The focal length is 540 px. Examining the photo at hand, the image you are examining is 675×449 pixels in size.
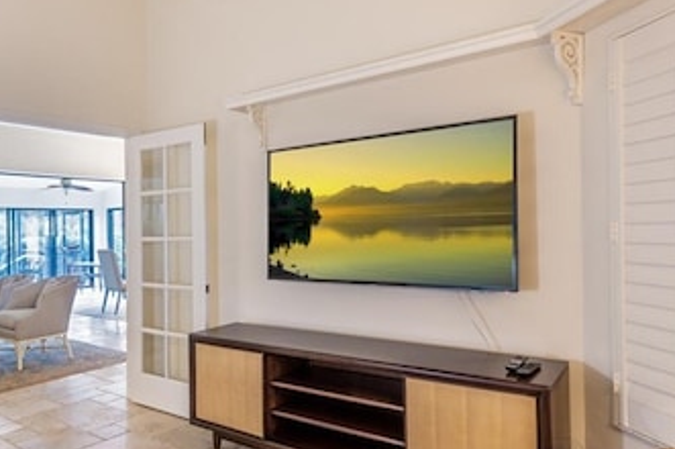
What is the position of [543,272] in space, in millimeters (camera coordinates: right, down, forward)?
(943, 236, 2858)

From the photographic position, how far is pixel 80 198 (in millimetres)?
10367

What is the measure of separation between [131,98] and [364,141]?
200cm

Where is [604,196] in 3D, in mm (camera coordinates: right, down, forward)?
(1121, -118, 2661)

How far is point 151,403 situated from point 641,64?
3.62m

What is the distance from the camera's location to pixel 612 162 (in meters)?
2.60

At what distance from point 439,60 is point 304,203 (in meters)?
1.10

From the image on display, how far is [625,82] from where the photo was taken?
8.34 feet

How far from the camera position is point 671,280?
92.3 inches

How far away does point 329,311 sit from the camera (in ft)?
11.2

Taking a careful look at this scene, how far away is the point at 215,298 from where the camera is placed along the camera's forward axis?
381 centimetres

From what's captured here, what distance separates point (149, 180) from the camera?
402 cm

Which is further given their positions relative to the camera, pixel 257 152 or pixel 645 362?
pixel 257 152

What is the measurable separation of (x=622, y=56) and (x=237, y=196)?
7.50 ft

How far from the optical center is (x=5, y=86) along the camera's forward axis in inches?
121

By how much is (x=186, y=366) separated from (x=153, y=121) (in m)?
1.94

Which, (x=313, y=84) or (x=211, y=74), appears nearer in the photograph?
(x=313, y=84)

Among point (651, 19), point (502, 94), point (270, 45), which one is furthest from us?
point (270, 45)

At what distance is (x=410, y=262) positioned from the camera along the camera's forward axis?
3010mm

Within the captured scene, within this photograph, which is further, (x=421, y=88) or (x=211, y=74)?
(x=211, y=74)

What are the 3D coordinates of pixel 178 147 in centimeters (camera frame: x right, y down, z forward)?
(-122, -58, 389)

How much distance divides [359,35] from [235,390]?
2.23 meters

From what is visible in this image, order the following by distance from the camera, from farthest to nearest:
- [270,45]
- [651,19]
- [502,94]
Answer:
[270,45], [502,94], [651,19]
